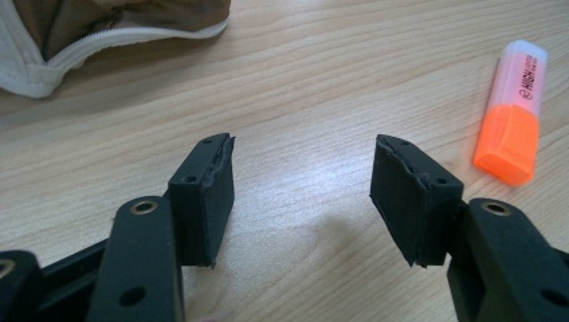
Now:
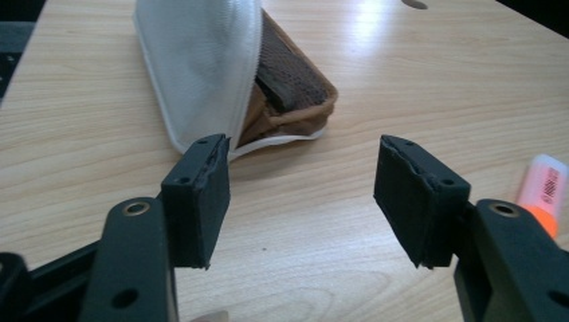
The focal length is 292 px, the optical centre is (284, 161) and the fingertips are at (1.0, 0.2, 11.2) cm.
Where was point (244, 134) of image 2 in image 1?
[56, 29]
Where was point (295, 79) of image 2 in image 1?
out of view
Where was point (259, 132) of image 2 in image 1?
[82, 23]
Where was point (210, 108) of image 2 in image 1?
out of view
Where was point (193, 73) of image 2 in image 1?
out of view
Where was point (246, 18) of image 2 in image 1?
out of view
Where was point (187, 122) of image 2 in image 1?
out of view
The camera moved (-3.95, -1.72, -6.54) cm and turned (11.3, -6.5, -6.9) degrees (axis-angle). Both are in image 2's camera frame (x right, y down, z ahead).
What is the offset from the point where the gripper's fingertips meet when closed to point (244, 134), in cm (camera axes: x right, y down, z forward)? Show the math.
Match in image 1: (56, 29)
Lens distortion: small
Corrected for the turn = (56, 29) rotated by (-11.3, 6.5, 6.9) degrees = (130, 80)
Disparity in x = 130 - 244 = -114 px
Pixels from centre = 130 - 284 = -154 px
Depth = (focal length * move right - pixels from centre * move ahead) / disparity = (292 * (-3.95) - (-154) * (-6.54)) / (-114) = (-1153.4 - 1007.16) / (-114) = -2160.56 / (-114) = 19.0 cm
Right of the camera = (x - centre x) * depth / focal length = (244 - 284) * 19.0 / 292 = -2.6 cm
Down from the camera = (y - centre y) * depth / focal length = (134 - 161) * 19.0 / 292 = -1.8 cm
From the fingertips = (right, down, depth) - fingertips = (-2.6, -1.8, 19.0) - (1.0, 0.2, 11.2) = (-3.6, -2.0, 7.8) cm
Between the fingers? no
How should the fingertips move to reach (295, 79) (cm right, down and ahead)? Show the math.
Match in image 1: out of view, so can't triangulate
Estimated depth: about 20.5 cm
Right of the camera = (x - centre x) * depth / focal length = (295 - 284) * 20.5 / 292 = 0.8 cm
Down from the camera = (y - centre y) * depth / focal length = (79 - 161) * 20.5 / 292 = -5.8 cm
From the fingertips = (right, down, depth) - fingertips = (0.8, -5.8, 20.5) - (1.0, 0.2, 11.2) = (-0.2, -6.0, 9.3) cm
Between the fingers? no
